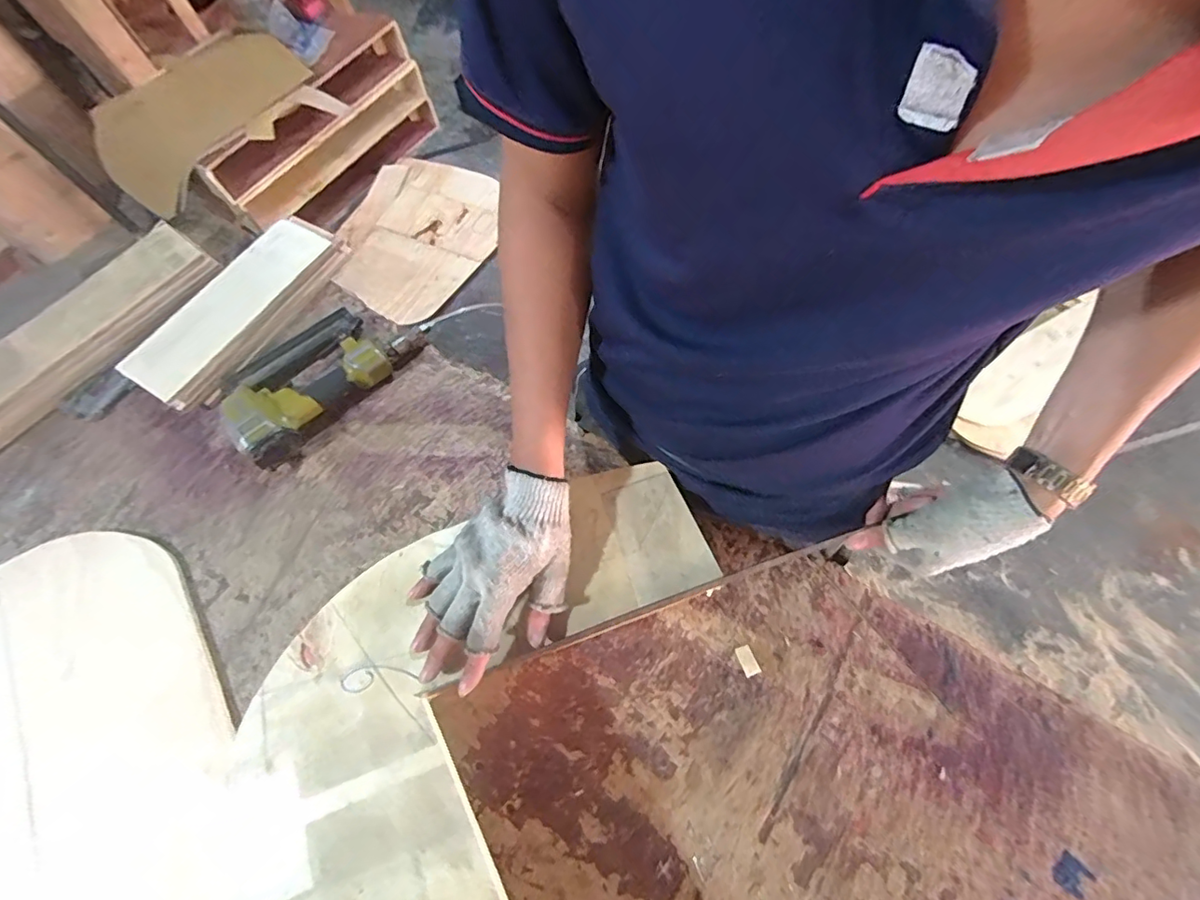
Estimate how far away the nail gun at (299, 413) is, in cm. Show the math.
Endpoints: (229, 440), (363, 321)
True size ≈ 23.7 cm
Apparent size = √((363 − 229)² + (440 − 321)²) = 179 px
Focal length ≈ 520 px
Depth = focal length × true size ÷ apparent size = 520 × 23.7 ÷ 179 = 68.8 cm
